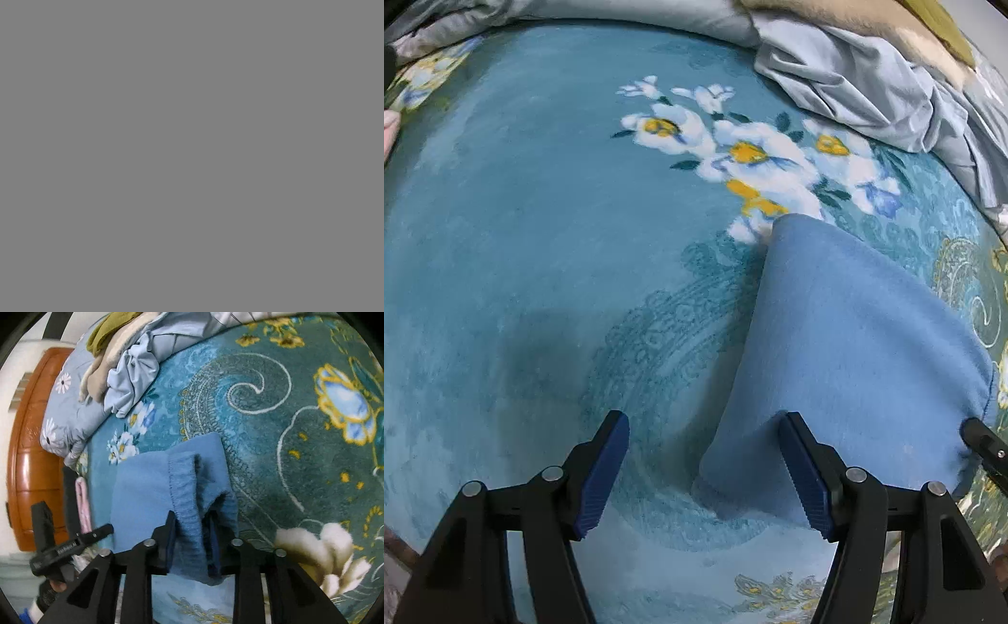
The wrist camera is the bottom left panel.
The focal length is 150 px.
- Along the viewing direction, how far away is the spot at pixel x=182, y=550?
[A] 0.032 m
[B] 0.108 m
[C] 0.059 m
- [B]
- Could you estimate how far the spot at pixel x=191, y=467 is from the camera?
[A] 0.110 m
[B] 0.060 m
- [A]
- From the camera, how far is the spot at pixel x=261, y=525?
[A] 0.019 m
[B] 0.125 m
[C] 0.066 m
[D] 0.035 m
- [B]
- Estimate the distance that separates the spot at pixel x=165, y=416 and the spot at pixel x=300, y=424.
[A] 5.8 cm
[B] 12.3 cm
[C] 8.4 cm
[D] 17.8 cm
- [D]
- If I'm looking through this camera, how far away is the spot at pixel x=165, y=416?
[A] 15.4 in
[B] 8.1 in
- [B]
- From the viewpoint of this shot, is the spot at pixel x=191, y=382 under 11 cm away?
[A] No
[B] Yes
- [A]
